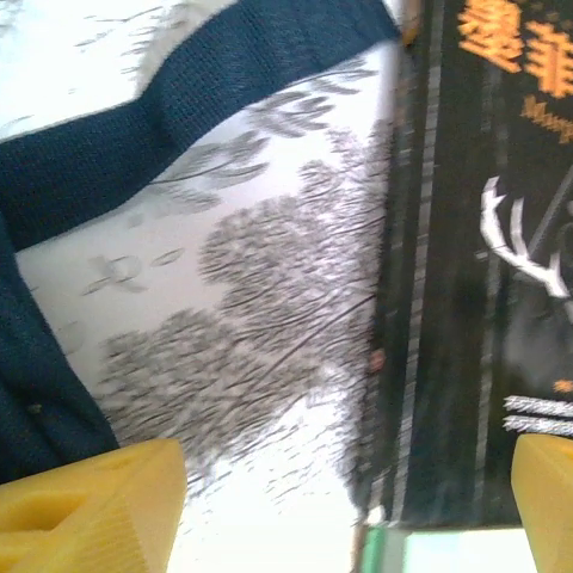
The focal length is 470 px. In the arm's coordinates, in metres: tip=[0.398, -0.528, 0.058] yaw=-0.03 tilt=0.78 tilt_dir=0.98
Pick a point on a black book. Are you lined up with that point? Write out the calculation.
Black book: pixel (550, 264)
Going straight down, the gripper lands at: (285, 437)
Error right in the image ≈ 0.089 m
Error up in the image ≈ 0.053 m
Image right, in the arm's axes = (cos(yaw), sin(yaw)) = (cos(-0.03), sin(-0.03)) = (1.000, -0.030)
Image up, in the arm's axes = (-sin(yaw), cos(yaw)) = (0.030, 1.000)
Move = error right · image right + error up · image up = 0.089 · (1.000, -0.030) + 0.053 · (0.030, 1.000) = (0.091, 0.050) m
Goal = tip + move = (0.398, -0.528) + (0.091, 0.050) = (0.489, -0.478) m
Distance to move = √(0.091² + 0.050²) = 0.104 m
Lined up (within 0.02 m)? 0.104 ≥ 0.02, so no
